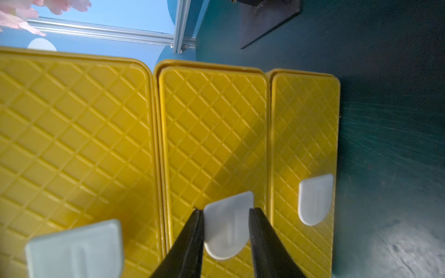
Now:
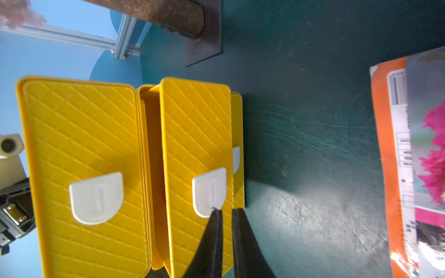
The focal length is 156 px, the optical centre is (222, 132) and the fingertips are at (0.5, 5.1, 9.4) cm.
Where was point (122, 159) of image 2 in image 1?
[125, 193]
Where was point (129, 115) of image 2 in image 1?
[137, 115]
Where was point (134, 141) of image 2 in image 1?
[146, 163]
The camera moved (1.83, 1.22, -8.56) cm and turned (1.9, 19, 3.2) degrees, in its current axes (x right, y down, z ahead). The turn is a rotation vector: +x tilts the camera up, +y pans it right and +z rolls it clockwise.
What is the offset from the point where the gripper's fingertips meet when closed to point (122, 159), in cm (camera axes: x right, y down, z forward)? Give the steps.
Same point in image 1: (125, 193)
Lens distortion: small
With the camera's turn undone = (125, 193) rotated by (-1.9, -19, -3.2) degrees = (33, 230)
Parallax in x = 33 - 122 = -89 px
Pixels from centre = 33 - 222 = -189 px
Depth = (focal length * move right - pixels from centre * move ahead) / parallax = (156 * 1.83 - (-189) * (-8.56)) / (-89) = (285.48 - 1617.84) / (-89) = -1332.36 / (-89) = 15.0 cm
Right of the camera: about -9.6 cm
Down from the camera: about 2.4 cm
Offset = (right, down, depth) - fingertips = (-9.6, 2.4, 15.0) - (0.5, 5.1, 9.4) = (-10.1, -2.7, 5.6) cm
Would the fingertips close on that exact spot? no
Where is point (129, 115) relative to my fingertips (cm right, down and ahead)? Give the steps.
Same point in image 1: (137, 115)
Lens distortion: small
With the camera's turn undone = (137, 115) rotated by (-1.9, -19, -3.2) degrees = (51, 124)
Parallax in x = 51 - 129 = -78 px
Pixels from centre = 51 - 222 = -171 px
Depth = (focal length * move right - pixels from centre * move ahead) / parallax = (156 * 1.83 - (-171) * (-8.56)) / (-78) = (285.48 - 1463.76) / (-78) = -1178.28 / (-78) = 15.1 cm
Right of the camera = (x - centre x) * depth / focal length = (129 - 222) * 15.1 / 156 = -9.0 cm
Down from the camera = (y - centre y) * depth / focal length = (115 - 132) * 15.1 / 156 = -1.6 cm
Offset = (right, down, depth) - fingertips = (-9.0, -1.6, 15.1) - (0.5, 5.1, 9.4) = (-9.5, -6.7, 5.7) cm
Would the fingertips close on that exact spot? no
